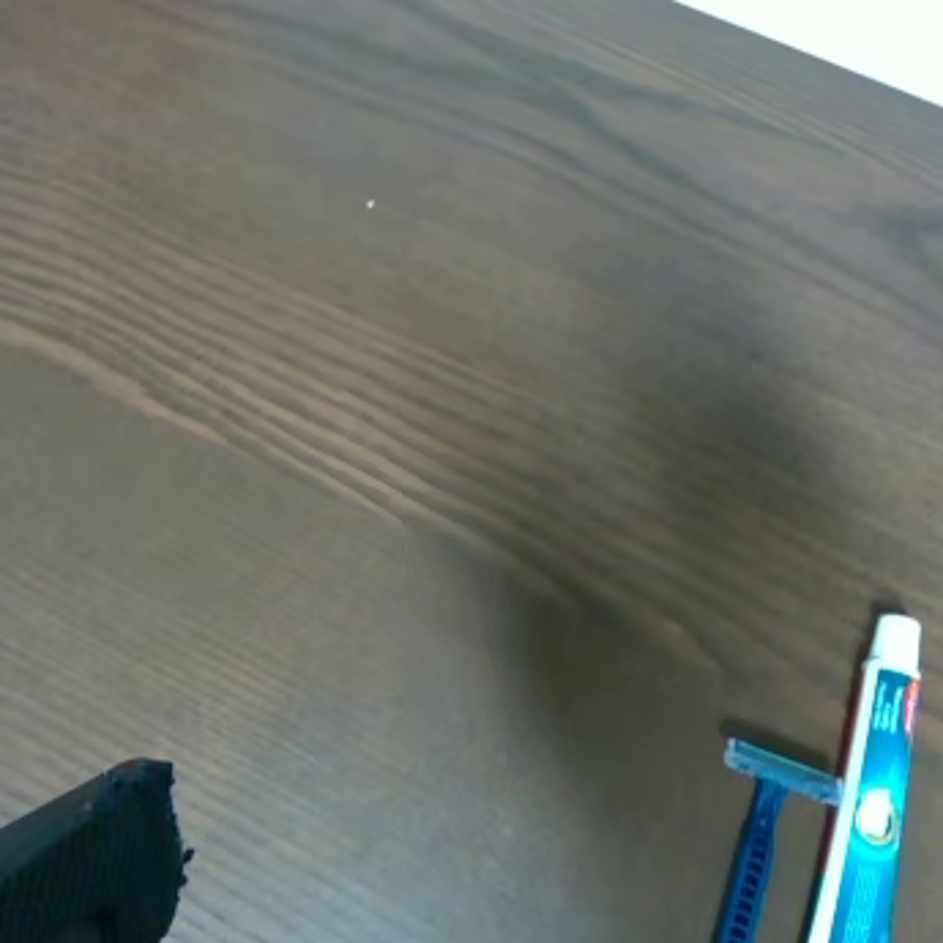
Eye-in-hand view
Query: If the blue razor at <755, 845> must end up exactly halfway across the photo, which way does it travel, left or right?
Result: left
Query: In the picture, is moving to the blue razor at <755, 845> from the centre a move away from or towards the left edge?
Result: away from
